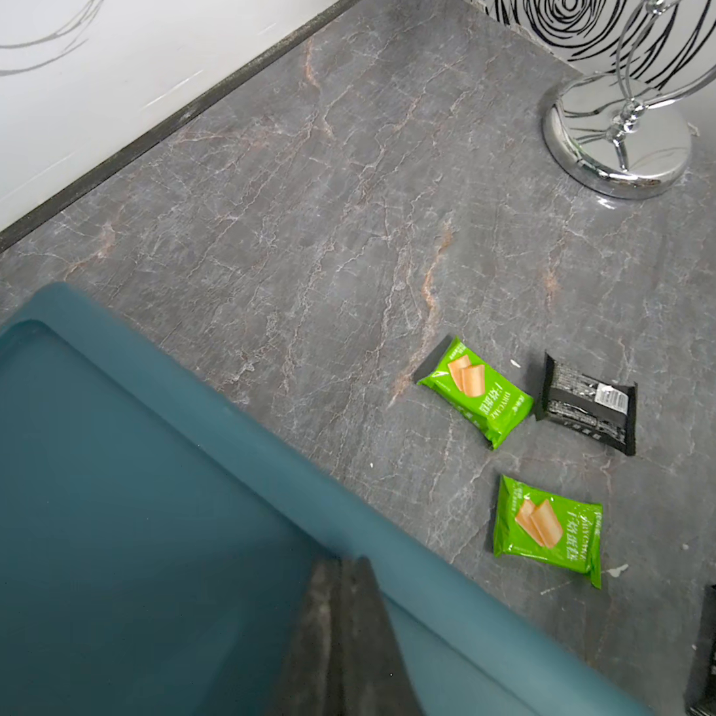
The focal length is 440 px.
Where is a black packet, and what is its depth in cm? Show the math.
Position in the image: (584, 403)
Edges: (542, 388), (634, 422)
Apparent span = √((634 - 542)² + (422 - 388)²) = 98 px
Real span ≈ 7.4 cm
Depth = focal length · real span / apparent span = 440 · 7.4 / 98 = 33.2 cm
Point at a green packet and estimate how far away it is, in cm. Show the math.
Position in the image: (549, 526)
Edges: (496, 515), (600, 547)
Apparent span = √((600 - 496)² + (547 - 515)²) = 109 px
Real span ≈ 7.1 cm
Depth = focal length · real span / apparent span = 440 · 7.1 / 109 = 28.7 cm
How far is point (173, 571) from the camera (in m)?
0.101
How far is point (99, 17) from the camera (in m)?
0.373
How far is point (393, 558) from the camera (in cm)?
10.2
